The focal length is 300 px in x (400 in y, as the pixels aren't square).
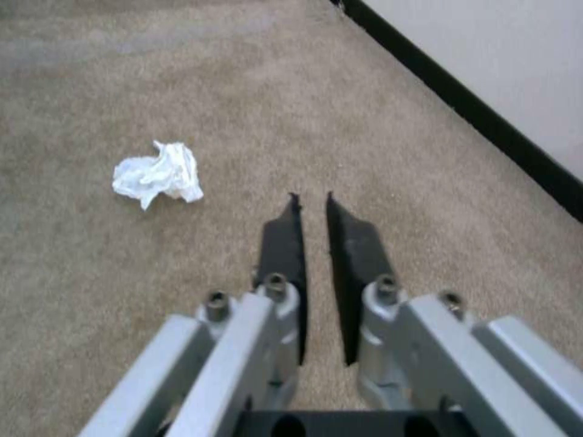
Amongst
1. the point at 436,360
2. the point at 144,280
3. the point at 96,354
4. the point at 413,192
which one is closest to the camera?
the point at 436,360

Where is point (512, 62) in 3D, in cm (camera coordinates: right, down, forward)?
(51.7, -27.5, 68.8)

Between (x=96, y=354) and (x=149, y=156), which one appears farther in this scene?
(x=149, y=156)

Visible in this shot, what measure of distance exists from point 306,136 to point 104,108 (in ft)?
1.07

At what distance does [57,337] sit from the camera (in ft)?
0.91

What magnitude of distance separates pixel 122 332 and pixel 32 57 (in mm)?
394

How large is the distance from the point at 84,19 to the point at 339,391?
649mm

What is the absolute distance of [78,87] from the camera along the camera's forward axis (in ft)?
1.49

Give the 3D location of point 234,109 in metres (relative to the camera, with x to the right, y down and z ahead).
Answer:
(-0.103, -0.147, 0.532)

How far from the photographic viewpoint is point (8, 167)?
0.35m

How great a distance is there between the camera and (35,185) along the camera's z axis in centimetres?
35.1

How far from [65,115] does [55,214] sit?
14.1 cm

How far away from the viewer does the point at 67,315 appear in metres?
0.29

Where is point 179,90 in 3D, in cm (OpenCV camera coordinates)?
(-19.7, -16.8, 51.6)

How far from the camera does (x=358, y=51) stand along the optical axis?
2.696 ft

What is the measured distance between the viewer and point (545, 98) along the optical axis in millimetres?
666

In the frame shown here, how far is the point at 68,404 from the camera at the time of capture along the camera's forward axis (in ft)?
0.84

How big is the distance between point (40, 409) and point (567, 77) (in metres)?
0.95

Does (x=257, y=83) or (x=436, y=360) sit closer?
(x=436, y=360)

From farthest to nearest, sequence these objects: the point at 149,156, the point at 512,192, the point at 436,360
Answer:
the point at 512,192, the point at 149,156, the point at 436,360

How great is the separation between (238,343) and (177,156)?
37.6 centimetres

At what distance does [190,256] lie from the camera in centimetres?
35.9

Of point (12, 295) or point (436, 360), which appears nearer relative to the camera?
point (436, 360)
